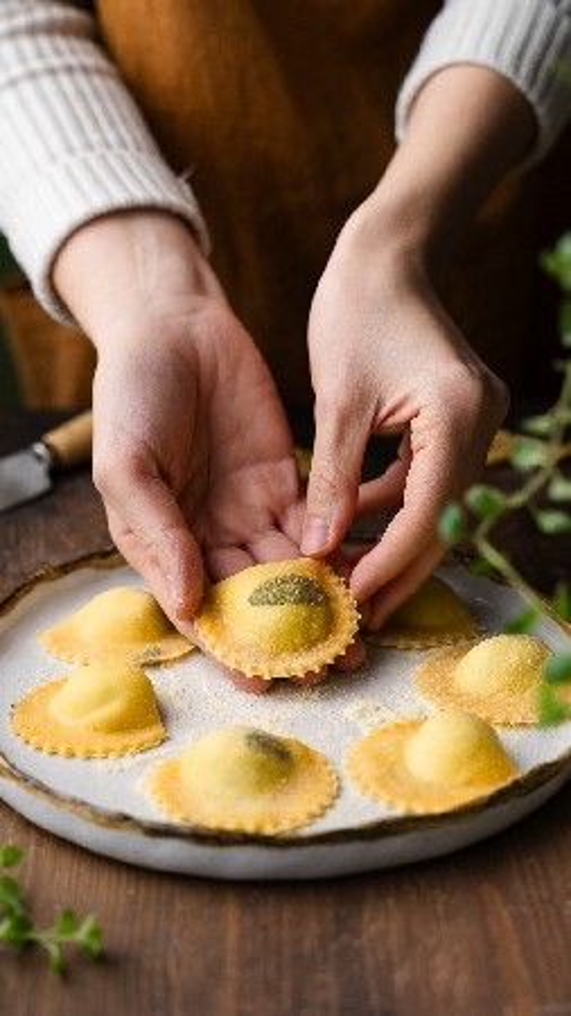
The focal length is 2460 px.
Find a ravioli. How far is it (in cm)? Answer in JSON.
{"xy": [244, 782], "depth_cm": 90.0}
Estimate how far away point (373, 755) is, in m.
0.930
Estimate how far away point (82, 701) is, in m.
0.951
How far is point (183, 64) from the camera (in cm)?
124.3
